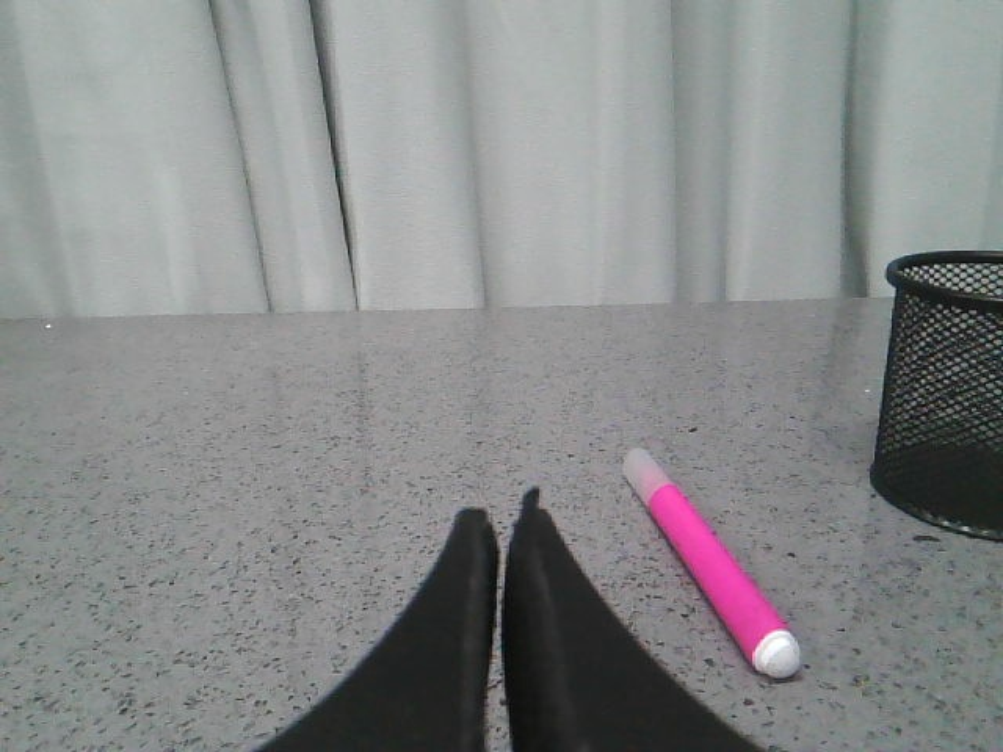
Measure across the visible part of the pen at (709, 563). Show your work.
Physical size ≈ 1.5 cm
Endpoints: (692, 575), (728, 551)
Apparent size = √((728 − 692)² + (575 − 551)²) = 43 px
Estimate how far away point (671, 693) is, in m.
0.071
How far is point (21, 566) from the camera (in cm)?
31.2
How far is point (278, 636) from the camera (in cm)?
26.5
